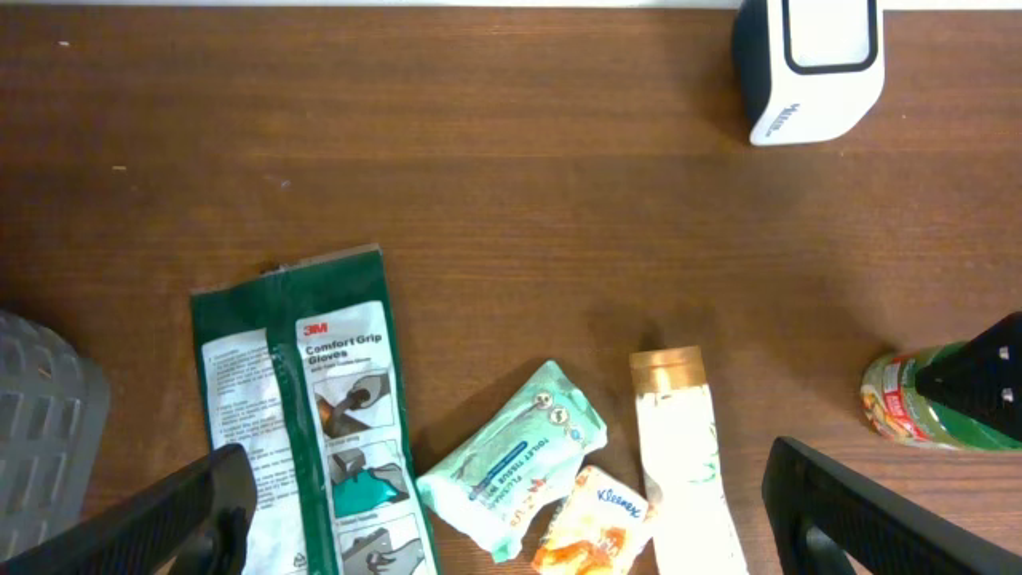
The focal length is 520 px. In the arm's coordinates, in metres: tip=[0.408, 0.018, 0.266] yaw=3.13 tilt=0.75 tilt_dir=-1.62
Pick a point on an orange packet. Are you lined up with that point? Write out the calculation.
Orange packet: at (601, 529)
Going straight down, the gripper lands at: (493, 451)
Offset right in the picture ≈ 0.070 m
Offset up in the picture ≈ -0.046 m
Picture right, in the arm's axes = (cos(yaw), sin(yaw)) = (cos(3.13), sin(3.13)) = (-1.000, 0.012)
Picture up, in the arm's axes = (-sin(yaw), cos(yaw)) = (-0.012, -1.000)
Move = offset right × picture right + offset up × picture up = 0.070 × (-1.000, 0.012) + (-0.046) × (-0.012, -1.000) = (-0.069, 0.047) m
Goal = tip + move = (0.408, 0.018) + (-0.069, 0.047) = (0.339, 0.065) m
Distance to move = √((-0.069)² + 0.047²) = 0.083 m
Lined up (within 0.02 m)? 0.083 ≥ 0.02, so no
